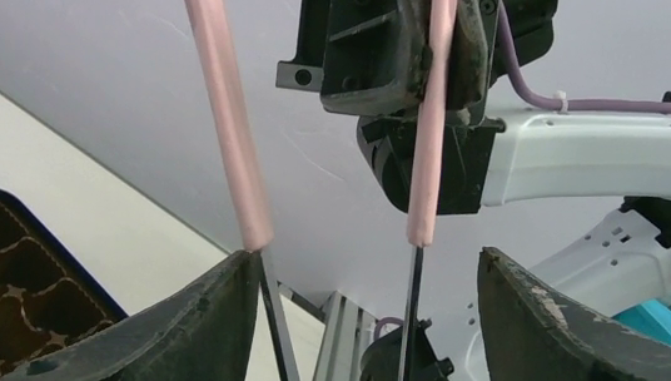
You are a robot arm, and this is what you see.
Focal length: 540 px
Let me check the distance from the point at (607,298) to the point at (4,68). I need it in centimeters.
roughly 74.7 cm
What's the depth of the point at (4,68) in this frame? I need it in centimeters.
72.0 cm.
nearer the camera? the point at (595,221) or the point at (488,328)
The point at (488,328) is the nearer one.
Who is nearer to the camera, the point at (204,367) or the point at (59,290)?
It's the point at (204,367).
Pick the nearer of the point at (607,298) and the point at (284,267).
It looks like the point at (607,298) is nearer.
